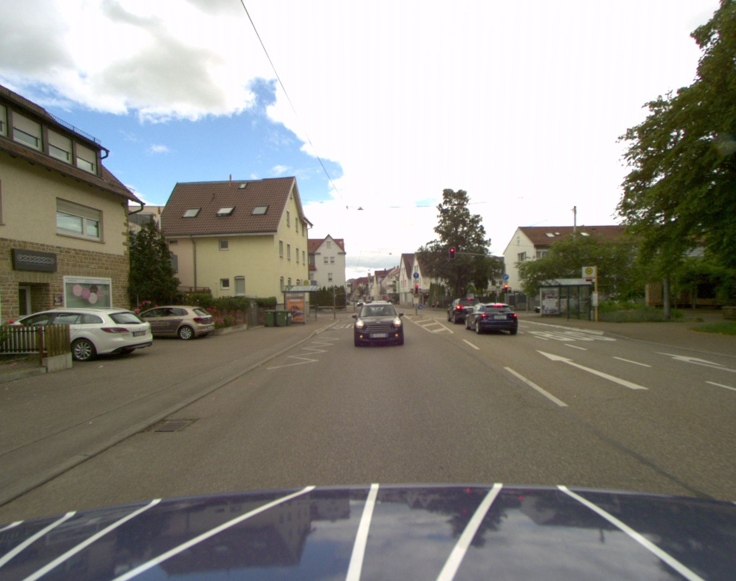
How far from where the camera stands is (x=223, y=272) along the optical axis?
28691 mm

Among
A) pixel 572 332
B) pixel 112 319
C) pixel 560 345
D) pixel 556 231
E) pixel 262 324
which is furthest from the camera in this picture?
pixel 556 231

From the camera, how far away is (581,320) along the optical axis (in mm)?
24699

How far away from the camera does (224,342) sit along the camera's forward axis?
1562 centimetres

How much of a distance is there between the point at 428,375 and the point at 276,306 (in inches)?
836

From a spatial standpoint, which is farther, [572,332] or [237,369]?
[572,332]

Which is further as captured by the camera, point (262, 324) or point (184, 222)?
point (184, 222)

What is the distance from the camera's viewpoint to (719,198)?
43.8 feet

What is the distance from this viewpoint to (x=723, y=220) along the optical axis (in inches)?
557

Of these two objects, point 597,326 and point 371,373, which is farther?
point 597,326

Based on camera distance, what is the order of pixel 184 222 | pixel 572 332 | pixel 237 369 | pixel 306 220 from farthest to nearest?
pixel 306 220 > pixel 184 222 > pixel 572 332 > pixel 237 369

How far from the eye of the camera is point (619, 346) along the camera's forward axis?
1350cm

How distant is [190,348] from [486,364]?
10718 millimetres

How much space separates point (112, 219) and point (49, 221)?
3352 mm

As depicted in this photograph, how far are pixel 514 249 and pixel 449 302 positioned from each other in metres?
14.1

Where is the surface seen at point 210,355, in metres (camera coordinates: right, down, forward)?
(-5.10, 2.14, 11.84)

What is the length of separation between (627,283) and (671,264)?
29.2 ft

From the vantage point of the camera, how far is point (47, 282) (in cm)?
1406

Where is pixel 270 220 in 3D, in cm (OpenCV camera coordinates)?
(-756, -540, 2861)

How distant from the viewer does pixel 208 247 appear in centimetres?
2873

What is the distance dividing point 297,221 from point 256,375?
27.2m

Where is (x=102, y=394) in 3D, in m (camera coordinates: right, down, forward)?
(-5.14, 2.02, 7.10)

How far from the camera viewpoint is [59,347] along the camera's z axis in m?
8.78
